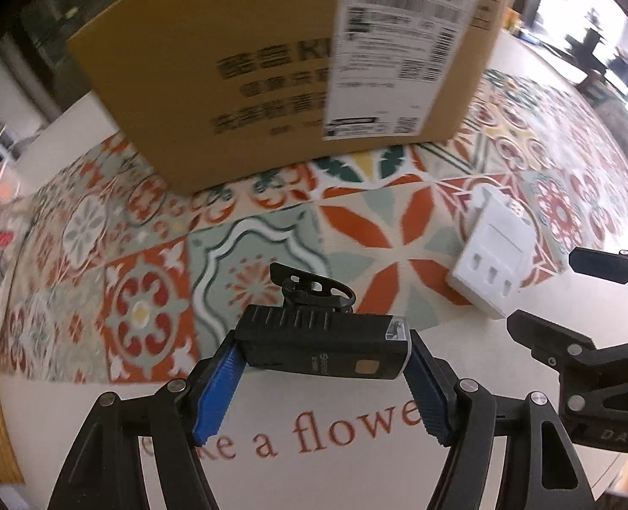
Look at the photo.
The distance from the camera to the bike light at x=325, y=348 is 91 mm.
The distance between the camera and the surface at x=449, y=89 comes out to 133 mm.
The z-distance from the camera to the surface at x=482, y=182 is 177 mm.
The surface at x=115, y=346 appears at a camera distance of 150 mm.
